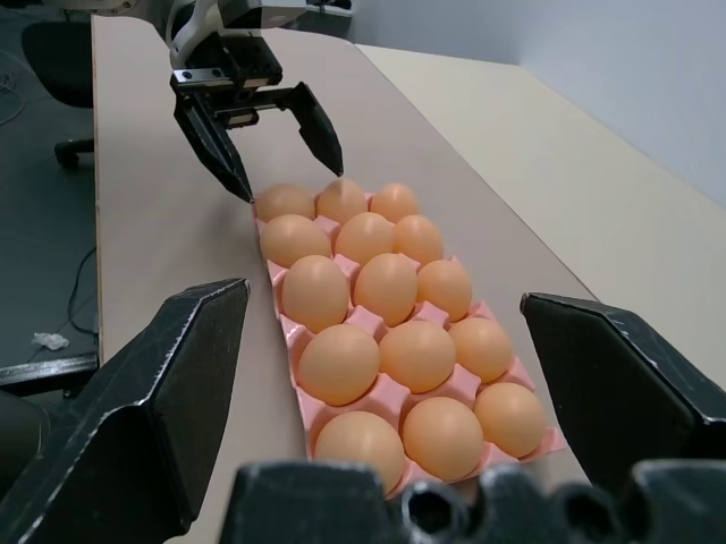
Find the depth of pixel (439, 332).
24.1 cm
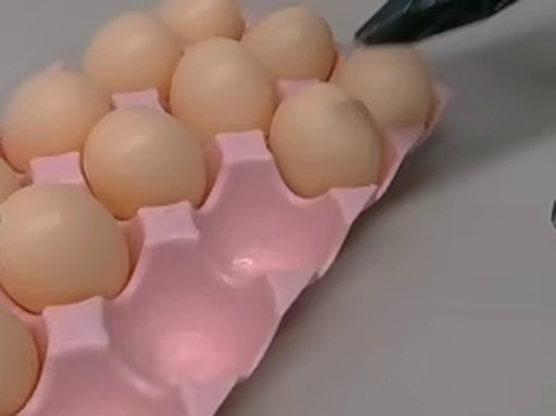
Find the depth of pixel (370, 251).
30.7 cm
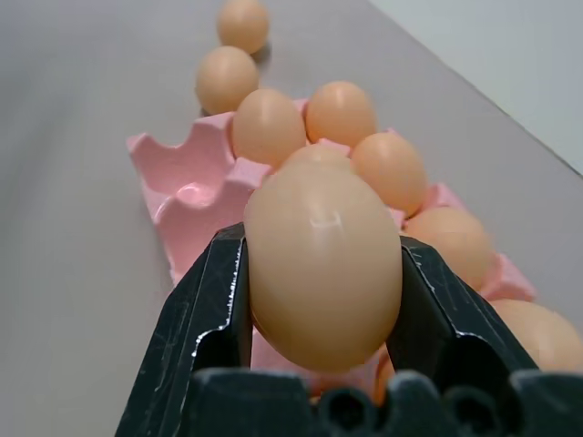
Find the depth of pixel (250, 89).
22.1 cm
